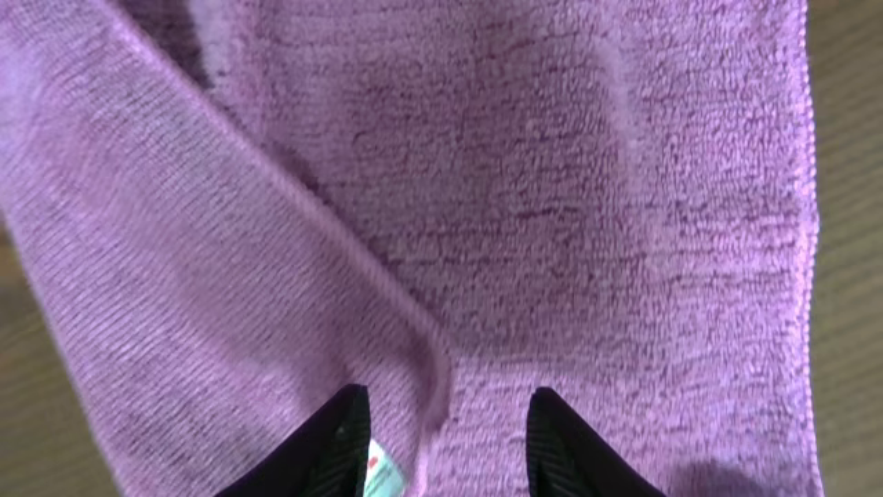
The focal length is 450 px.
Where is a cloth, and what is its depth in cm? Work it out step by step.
Position in the image: (580, 207)
Edges: (18, 248), (816, 248)
Size in the image = 816 - 18 = 798 px
Actual size ~ 22.2 cm
Distance = focal length * actual size / size in the image = 450 * 22.2 / 798 = 12.5 cm
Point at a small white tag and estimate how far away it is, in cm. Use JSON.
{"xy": [389, 468], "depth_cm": 12.7}
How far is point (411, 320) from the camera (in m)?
0.123
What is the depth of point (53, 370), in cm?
13.3
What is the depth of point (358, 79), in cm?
11.9
